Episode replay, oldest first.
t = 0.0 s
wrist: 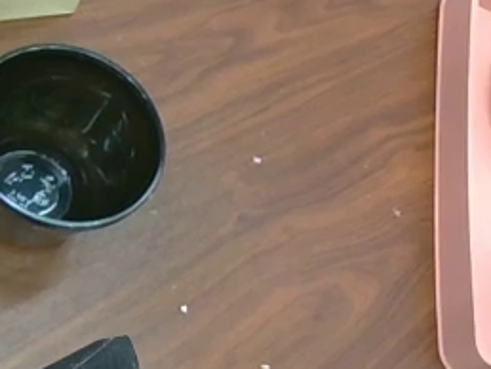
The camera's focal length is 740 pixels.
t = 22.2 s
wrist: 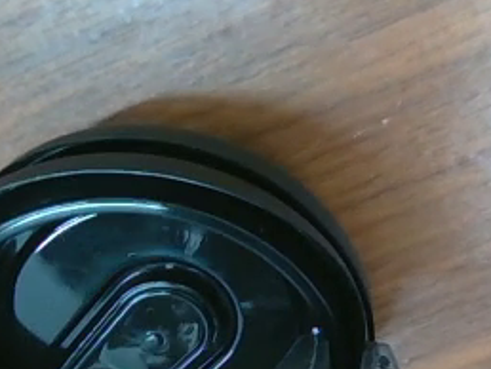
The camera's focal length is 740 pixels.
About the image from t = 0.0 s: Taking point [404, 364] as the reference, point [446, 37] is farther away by 10.6 centimeters.
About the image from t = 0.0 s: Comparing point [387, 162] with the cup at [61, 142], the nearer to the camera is the cup at [61, 142].
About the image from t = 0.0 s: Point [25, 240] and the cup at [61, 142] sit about 5.7 centimeters from each other.
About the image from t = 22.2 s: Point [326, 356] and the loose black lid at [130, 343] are 4.9 centimeters apart.
